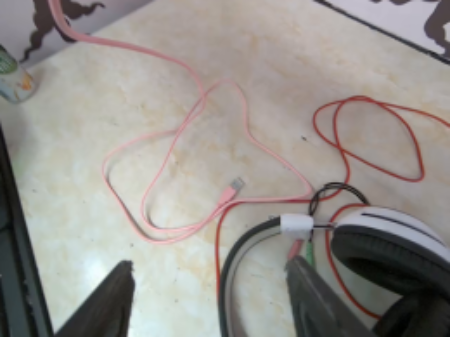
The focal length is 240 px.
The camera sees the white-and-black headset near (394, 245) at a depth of 8.0 inches.
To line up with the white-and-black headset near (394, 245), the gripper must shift right.
